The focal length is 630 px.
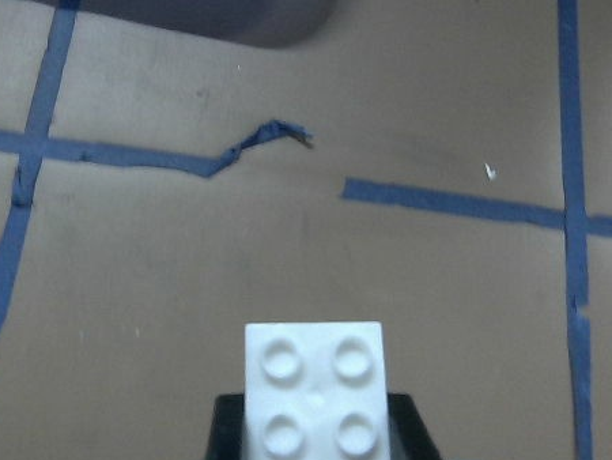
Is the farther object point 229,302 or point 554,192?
point 554,192

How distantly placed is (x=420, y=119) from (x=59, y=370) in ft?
0.621

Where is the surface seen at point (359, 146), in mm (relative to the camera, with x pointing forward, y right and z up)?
(284, 24, 38)

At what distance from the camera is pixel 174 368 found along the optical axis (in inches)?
9.81

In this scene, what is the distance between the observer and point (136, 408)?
0.244 meters

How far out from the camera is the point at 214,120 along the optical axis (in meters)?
0.278

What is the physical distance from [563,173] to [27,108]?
242 millimetres

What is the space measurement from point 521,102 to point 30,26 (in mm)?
231

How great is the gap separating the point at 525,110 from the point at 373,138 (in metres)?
0.075

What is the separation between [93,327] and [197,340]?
4.2 cm

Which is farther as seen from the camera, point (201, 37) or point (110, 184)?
point (201, 37)

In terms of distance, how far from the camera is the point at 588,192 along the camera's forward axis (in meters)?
0.292

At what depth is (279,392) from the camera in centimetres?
14.2

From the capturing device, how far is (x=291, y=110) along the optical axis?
0.284 m

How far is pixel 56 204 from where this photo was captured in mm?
259

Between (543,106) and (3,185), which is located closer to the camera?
(3,185)

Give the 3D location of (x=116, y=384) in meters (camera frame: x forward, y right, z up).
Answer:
(0.245, -0.074, -0.060)

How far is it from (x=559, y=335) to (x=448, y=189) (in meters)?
0.077

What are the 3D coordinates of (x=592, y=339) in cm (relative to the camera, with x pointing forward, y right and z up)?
(27.4, 12.0, -4.6)

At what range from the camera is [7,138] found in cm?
26.4

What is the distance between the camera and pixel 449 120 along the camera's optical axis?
0.292m
